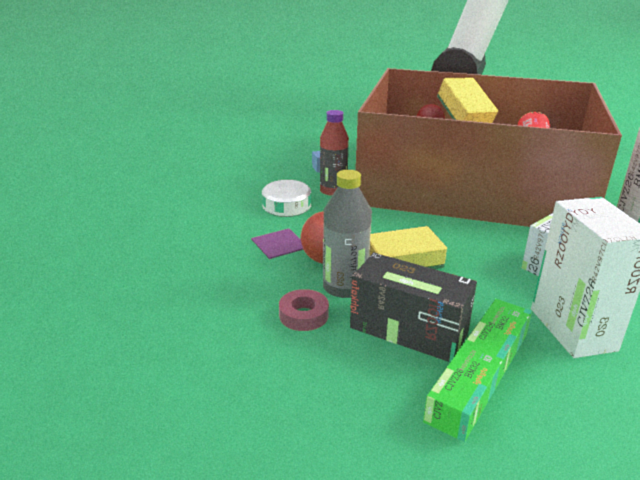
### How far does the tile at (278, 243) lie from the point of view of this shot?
That's 36.2 inches.

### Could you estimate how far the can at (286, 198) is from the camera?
I'd estimate 38.8 inches.

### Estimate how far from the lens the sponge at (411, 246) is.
About 33.5 inches.

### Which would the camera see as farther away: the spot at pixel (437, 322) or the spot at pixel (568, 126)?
I'd go with the spot at pixel (568, 126).

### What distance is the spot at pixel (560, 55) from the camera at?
Approximately 81.2 inches.

